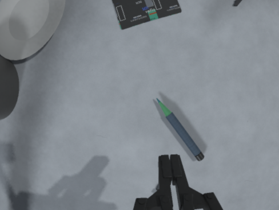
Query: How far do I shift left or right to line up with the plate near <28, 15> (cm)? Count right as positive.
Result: -20.0
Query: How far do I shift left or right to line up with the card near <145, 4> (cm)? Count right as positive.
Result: -1.2
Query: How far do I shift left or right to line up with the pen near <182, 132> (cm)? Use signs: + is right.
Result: 2.9
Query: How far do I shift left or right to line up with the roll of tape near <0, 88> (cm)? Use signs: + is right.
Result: -21.6
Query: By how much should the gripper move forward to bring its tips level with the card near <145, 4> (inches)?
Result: 6.9
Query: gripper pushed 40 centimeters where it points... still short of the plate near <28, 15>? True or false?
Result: False
